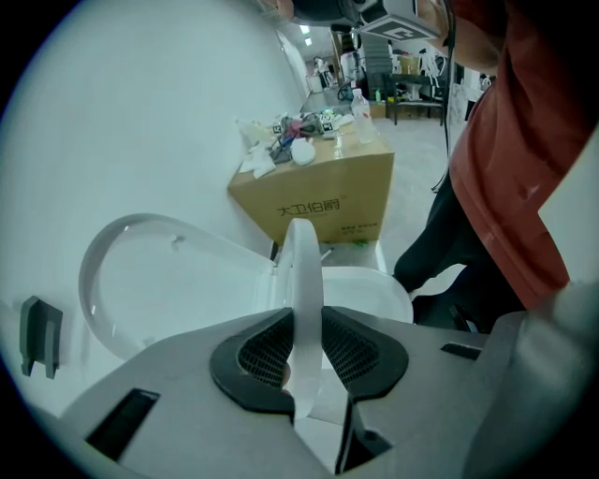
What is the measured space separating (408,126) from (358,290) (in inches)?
93.35

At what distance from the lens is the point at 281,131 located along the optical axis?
0.710 m

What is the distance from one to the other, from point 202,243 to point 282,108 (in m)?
1.960

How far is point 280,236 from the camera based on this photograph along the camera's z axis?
0.967 meters

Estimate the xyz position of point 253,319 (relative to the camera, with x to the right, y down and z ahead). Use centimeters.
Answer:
(-3.2, 5.4, 8.4)

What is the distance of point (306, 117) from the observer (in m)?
0.696

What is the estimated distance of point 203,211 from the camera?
1.710ft

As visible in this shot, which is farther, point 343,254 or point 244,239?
point 343,254

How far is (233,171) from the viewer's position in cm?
69.4

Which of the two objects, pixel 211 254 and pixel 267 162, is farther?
pixel 267 162

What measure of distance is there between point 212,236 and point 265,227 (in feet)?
1.853

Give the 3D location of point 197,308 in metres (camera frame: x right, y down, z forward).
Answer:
(-0.255, 0.170, 0.279)

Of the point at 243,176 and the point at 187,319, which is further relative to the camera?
the point at 243,176

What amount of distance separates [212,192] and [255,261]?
0.393 meters

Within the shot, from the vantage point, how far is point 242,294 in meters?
0.419

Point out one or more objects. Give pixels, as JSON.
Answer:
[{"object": "lid", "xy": [158, 276]}]

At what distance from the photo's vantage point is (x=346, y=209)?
0.671 meters

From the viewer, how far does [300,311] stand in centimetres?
10.2
